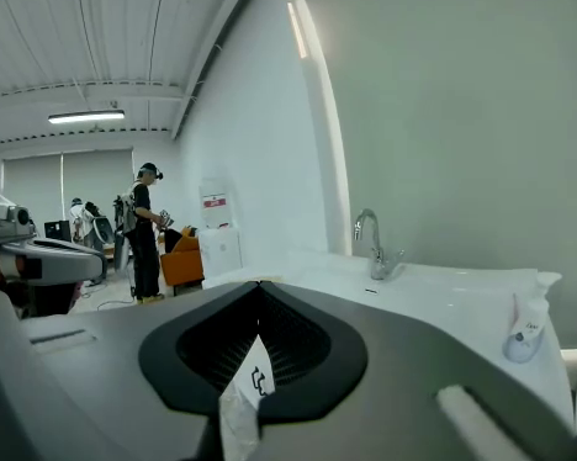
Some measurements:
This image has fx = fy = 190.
(1) Where in the image do you see the faucet, and how far from the camera (in cm)?
Solution: (377, 265), 62.7 cm
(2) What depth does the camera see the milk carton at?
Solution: I can't tell, because I don't see any milk carton.
